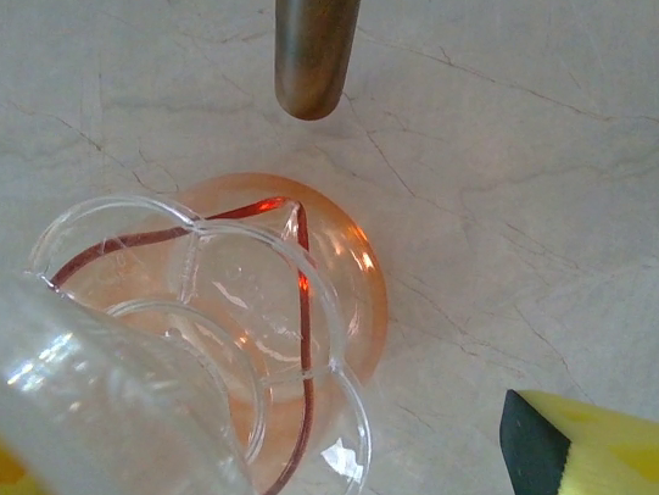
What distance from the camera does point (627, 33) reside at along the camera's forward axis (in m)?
0.169

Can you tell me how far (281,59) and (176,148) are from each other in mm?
81

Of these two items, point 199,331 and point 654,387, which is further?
point 199,331

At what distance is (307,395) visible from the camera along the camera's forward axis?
0.208 meters

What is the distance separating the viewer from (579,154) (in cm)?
17.6

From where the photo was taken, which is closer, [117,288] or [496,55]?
[496,55]

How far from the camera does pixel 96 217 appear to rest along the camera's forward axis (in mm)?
206

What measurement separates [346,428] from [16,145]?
0.189 m

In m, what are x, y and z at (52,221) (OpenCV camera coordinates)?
(-0.123, -0.012, 0.209)

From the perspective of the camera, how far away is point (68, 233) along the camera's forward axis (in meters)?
0.208

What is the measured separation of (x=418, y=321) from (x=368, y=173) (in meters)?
0.062

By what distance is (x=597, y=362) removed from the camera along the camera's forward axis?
0.607 feet

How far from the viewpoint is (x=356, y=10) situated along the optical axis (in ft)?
0.378

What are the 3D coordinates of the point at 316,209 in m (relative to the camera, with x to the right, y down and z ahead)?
(-0.005, -0.015, 0.192)

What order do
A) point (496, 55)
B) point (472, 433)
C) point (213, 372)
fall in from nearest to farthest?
point (496, 55)
point (472, 433)
point (213, 372)

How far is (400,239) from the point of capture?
0.189 m

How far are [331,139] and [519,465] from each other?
0.438ft

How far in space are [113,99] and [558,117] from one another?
0.582 feet

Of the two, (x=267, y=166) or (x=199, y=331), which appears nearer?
(x=267, y=166)

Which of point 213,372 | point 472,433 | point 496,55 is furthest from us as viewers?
point 213,372

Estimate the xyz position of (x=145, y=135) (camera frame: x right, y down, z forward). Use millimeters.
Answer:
(-77, -47, 198)

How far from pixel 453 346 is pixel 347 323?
43 mm

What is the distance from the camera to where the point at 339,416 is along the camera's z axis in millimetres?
202
